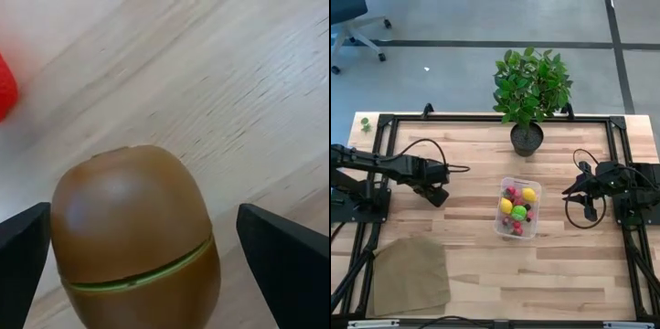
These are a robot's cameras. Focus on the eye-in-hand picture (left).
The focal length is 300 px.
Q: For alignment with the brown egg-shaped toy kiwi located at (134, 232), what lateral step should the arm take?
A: 7 mm to the left
